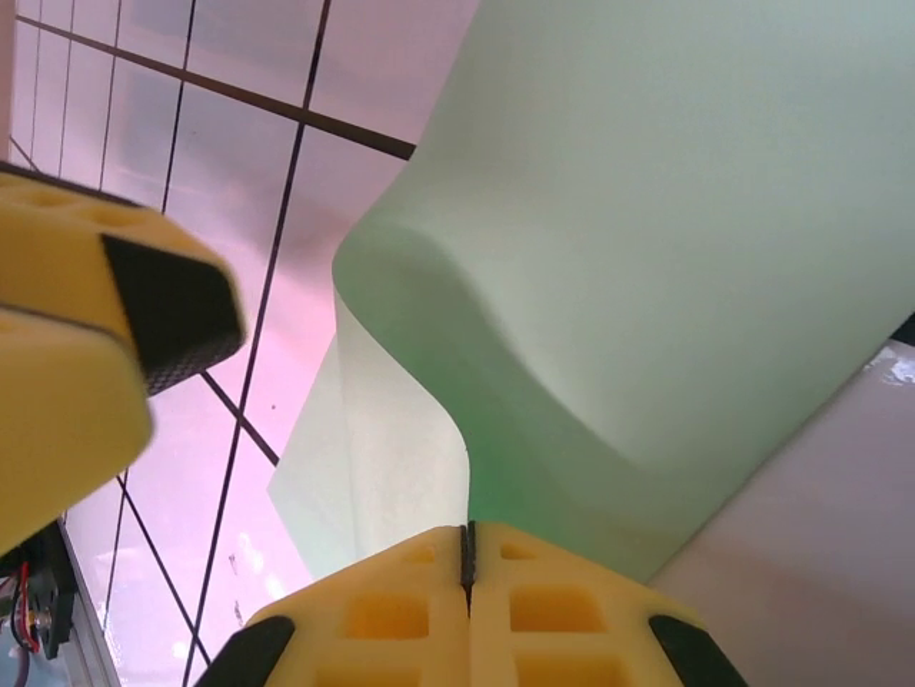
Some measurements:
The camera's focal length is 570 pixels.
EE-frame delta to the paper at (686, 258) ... right: 33 mm; up: 46 mm; forward: 16 mm
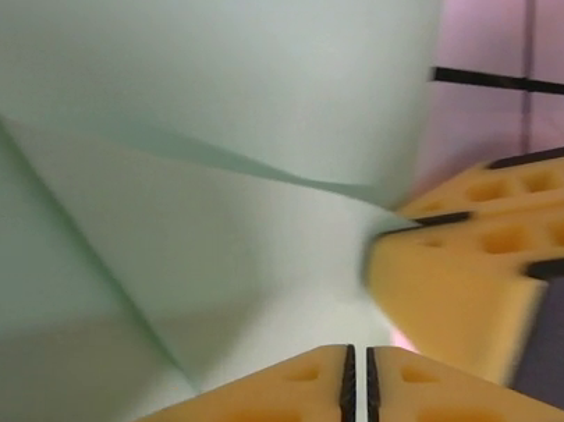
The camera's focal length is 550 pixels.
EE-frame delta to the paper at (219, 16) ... left: 26 mm; up: 53 mm; forward: 32 mm
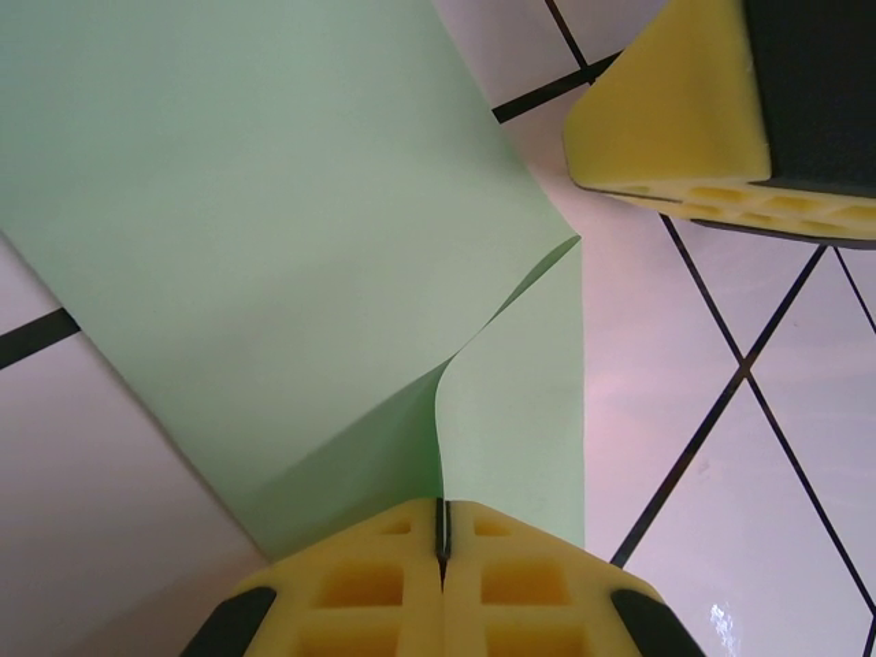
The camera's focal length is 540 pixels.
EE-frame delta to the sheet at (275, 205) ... left: 30 mm; up: 50 mm; forward: 26 mm
